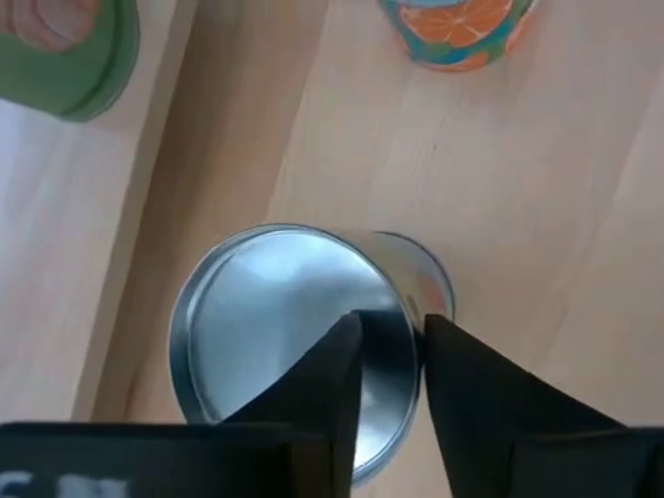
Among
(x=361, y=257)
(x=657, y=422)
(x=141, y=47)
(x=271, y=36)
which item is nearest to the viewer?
(x=361, y=257)

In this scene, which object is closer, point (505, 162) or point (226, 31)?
point (505, 162)

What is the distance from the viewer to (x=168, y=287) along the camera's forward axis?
0.23m

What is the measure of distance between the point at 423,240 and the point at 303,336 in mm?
97

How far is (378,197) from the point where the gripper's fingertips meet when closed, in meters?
0.09

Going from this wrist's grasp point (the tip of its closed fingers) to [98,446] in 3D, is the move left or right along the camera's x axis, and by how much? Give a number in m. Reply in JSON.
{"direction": "left", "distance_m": 0.033}

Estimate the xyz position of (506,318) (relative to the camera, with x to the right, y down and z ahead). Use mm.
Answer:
(70, 28, 175)

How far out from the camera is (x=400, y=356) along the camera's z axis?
0.311 ft

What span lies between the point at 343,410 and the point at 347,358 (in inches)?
0.57

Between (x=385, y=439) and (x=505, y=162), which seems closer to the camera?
(x=385, y=439)

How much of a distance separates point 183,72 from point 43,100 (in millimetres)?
64

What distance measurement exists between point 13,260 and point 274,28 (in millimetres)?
156

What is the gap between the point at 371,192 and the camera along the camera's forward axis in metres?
0.19

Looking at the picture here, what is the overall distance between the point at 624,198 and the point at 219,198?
171 mm

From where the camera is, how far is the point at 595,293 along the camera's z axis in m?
0.16

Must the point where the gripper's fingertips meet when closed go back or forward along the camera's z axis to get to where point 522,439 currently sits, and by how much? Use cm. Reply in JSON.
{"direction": "back", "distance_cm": 5.3}

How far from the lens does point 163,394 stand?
235 millimetres

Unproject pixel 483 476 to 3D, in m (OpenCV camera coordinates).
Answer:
(0.023, 0.035, 0.068)

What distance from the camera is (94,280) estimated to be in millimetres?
192

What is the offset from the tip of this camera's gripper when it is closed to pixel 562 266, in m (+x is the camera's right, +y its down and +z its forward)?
(0.074, -0.014, 0.058)

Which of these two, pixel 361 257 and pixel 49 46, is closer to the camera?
pixel 361 257

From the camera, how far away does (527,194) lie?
17.0cm

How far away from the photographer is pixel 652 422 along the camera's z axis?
159 mm

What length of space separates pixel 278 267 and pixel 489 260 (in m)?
0.10

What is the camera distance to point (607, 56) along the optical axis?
15.9cm

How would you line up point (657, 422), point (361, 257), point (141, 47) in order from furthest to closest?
point (141, 47) → point (657, 422) → point (361, 257)

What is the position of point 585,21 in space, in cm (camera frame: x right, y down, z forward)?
(9.3, -8.4, 16.0)
